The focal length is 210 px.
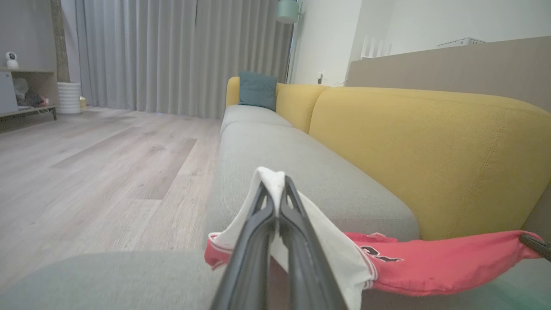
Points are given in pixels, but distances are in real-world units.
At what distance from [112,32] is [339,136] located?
3.547 metres

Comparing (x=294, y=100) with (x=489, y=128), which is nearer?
(x=489, y=128)

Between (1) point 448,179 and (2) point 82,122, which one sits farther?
(2) point 82,122

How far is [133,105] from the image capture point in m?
3.174

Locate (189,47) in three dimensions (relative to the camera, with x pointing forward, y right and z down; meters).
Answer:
(3.051, -1.275, -1.727)

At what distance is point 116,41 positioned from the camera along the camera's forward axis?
2.839m

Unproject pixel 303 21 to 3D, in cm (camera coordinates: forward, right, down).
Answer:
(279.2, 37.8, -192.8)

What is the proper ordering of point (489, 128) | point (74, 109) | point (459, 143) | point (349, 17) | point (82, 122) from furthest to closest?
point (74, 109) > point (82, 122) > point (349, 17) > point (459, 143) > point (489, 128)

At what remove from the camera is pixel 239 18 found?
303.9 centimetres

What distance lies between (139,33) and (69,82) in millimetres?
1135

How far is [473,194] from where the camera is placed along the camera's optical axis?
509 mm

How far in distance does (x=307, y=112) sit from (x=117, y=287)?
59.33 inches

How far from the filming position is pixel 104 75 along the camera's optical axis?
297.0 cm

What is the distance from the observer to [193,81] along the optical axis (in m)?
3.221

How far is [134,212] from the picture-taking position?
0.930 meters

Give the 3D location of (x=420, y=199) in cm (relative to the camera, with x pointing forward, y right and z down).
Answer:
(61.8, 43.2, 10.6)

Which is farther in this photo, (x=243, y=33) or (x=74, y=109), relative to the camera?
(x=243, y=33)

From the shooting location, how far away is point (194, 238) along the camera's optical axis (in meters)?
0.834

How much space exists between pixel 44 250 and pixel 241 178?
0.732 m

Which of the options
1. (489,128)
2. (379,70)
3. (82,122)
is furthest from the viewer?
(82,122)

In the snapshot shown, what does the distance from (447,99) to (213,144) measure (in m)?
1.822

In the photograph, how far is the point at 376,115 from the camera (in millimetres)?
854

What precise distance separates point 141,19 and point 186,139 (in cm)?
212.9
